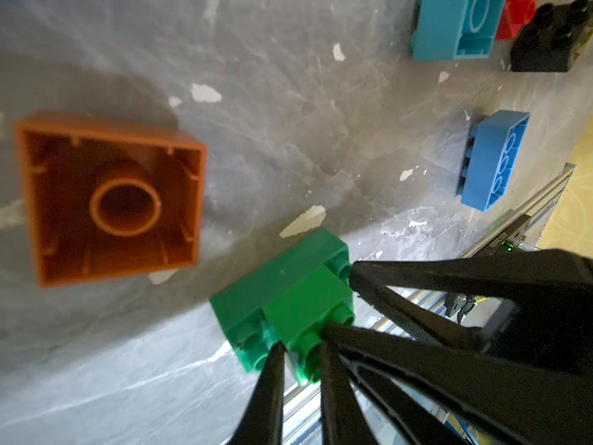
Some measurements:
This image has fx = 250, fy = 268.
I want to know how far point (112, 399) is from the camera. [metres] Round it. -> 0.10
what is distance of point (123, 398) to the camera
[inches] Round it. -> 4
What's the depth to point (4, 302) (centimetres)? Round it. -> 6
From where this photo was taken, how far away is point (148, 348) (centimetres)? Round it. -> 10
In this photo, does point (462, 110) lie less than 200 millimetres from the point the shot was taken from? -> Yes.
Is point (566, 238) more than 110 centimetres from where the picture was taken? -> No.
